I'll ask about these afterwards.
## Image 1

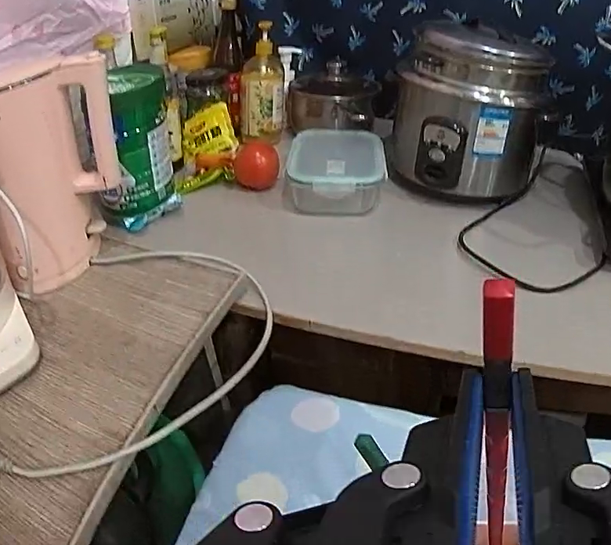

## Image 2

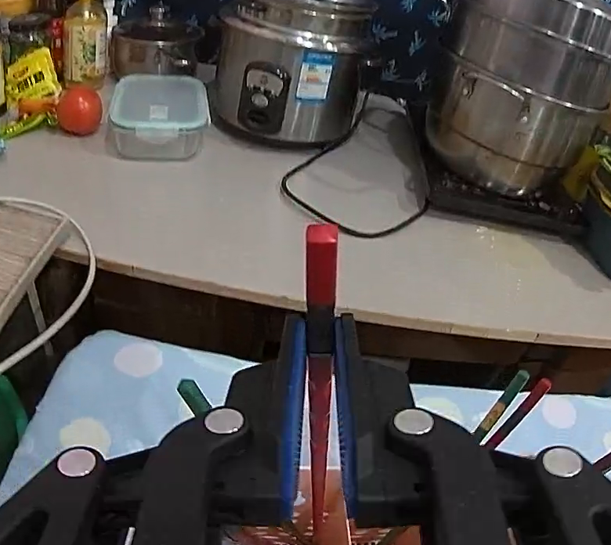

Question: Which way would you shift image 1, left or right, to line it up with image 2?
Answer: left

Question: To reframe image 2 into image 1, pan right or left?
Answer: left

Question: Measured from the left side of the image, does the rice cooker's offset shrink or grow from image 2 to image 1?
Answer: grow

